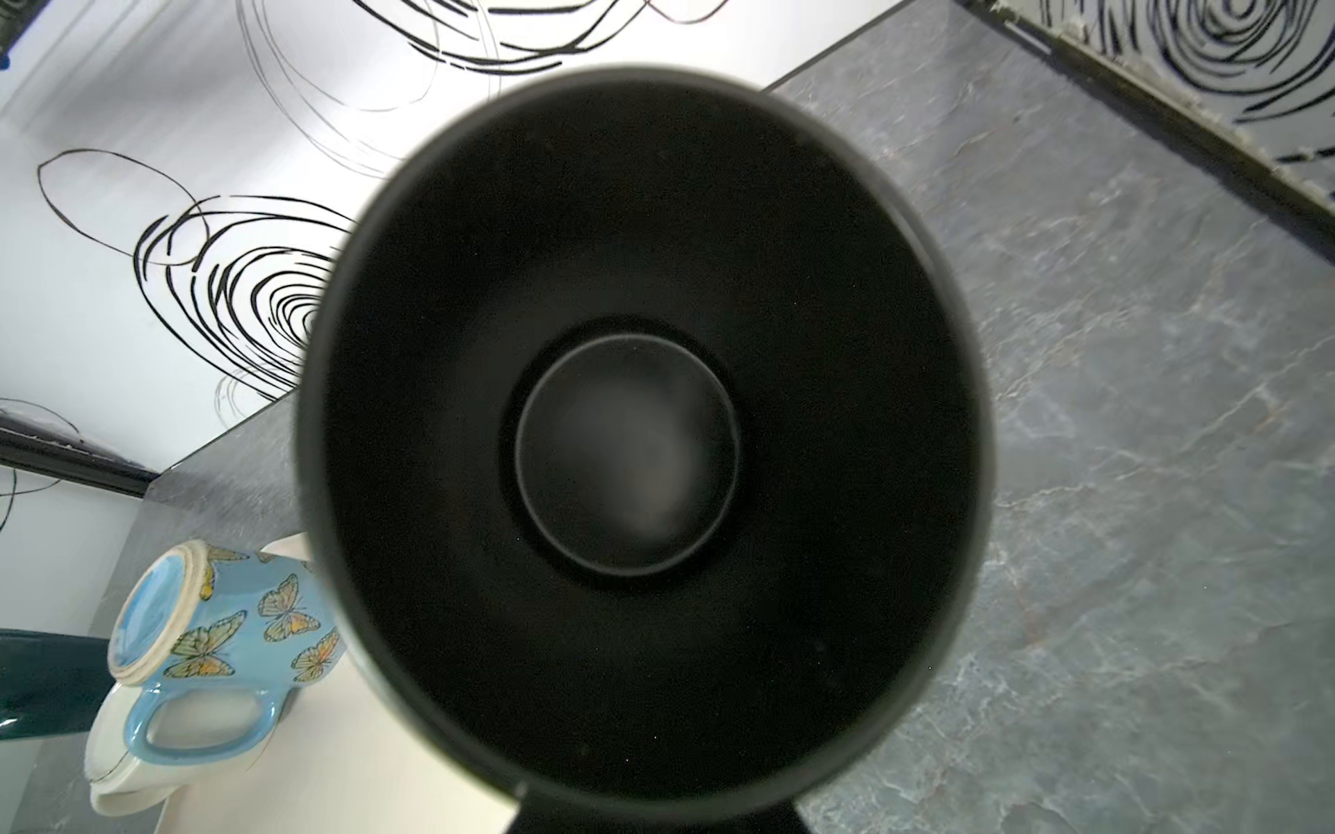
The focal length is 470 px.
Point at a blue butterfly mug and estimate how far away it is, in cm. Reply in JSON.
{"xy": [224, 620], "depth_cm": 30.4}
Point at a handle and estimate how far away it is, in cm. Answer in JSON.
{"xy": [155, 696], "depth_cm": 29.8}
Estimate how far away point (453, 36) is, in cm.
39.6
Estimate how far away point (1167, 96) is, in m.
0.316
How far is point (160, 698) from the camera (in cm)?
29.9
